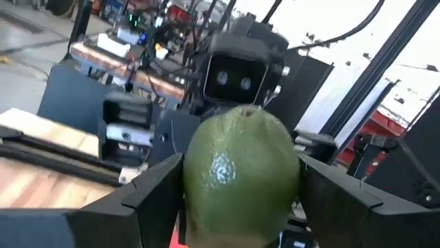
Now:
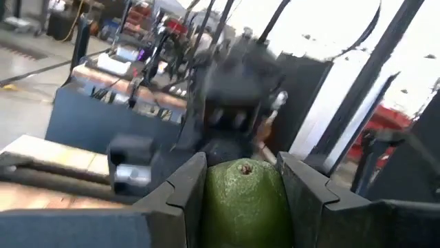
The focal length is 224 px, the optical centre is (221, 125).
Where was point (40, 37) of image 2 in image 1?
[39, 11]
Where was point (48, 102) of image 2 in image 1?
[42, 78]
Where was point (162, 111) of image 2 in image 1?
[159, 98]
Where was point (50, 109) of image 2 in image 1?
[44, 86]
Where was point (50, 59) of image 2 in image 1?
[48, 35]
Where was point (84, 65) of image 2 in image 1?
[82, 43]
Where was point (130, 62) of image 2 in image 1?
[129, 45]
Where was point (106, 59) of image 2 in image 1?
[105, 39]
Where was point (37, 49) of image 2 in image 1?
[35, 24]
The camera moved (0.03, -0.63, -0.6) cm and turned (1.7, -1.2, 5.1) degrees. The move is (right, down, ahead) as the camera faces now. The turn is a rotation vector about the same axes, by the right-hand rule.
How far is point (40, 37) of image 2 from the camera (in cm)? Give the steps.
Same point in image 1: (39, 11)
Lens distortion: small
With the camera's turn undone = (39, 11) rotated by (-1.7, 1.2, -5.1) degrees = (40, 37)
Shift in x = 40 - 40 = 0 px, too small to triangulate
Depth ≈ 460.8 cm
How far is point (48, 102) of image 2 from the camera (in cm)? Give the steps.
Same point in image 1: (42, 78)
Lens distortion: small
With the camera's turn undone = (42, 78) rotated by (-1.7, 1.2, -5.1) degrees = (47, 101)
Shift in x = 47 - 48 = -1 px, too small to triangulate
Depth ≈ 251.7 cm
